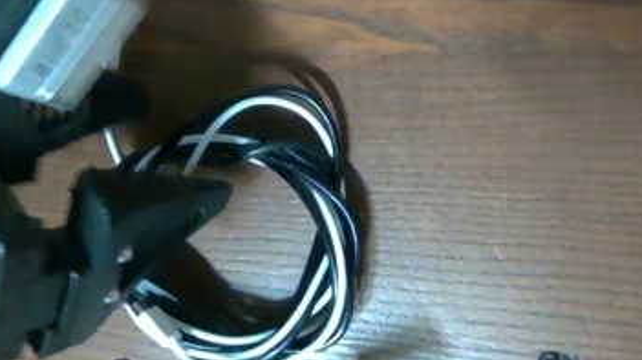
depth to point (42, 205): 0.292 m
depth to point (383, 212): 0.247 m
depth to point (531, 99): 0.230 m
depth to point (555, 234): 0.229 m
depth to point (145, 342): 0.280 m
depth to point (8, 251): 0.157 m
